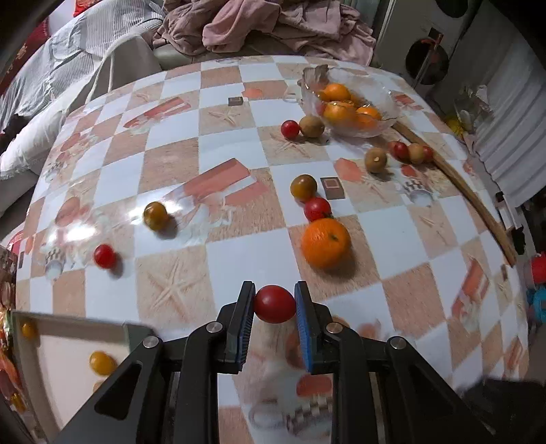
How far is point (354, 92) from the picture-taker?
0.244 m

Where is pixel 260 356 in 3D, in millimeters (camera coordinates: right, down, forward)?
(-10, 87, 130)

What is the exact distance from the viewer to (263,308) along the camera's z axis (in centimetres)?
11.0

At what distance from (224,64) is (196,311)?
0.388 metres

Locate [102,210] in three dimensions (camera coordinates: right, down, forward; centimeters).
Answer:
(-17.8, -2.3, 16.3)

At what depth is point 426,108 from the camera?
0.297 m

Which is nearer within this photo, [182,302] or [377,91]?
[182,302]

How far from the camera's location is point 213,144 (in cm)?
20.2

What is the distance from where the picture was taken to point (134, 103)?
0.781 feet

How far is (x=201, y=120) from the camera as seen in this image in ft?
0.718

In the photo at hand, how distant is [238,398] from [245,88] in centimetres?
35.9

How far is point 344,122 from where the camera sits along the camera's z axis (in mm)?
201

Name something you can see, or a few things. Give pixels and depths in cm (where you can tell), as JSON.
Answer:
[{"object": "glass bowl", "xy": [389, 99]}, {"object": "checked tablecloth", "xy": [392, 232], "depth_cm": 17.7}, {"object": "big orange", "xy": [326, 243], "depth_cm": 13.7}, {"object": "pale tray", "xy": [61, 345]}, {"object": "red tomato", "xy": [275, 304], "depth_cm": 10.9}]

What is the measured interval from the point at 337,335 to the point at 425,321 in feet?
0.466

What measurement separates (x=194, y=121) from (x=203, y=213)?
13.4 centimetres

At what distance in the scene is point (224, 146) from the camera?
202 mm

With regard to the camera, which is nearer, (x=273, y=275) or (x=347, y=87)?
(x=273, y=275)

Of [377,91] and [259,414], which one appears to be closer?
[259,414]
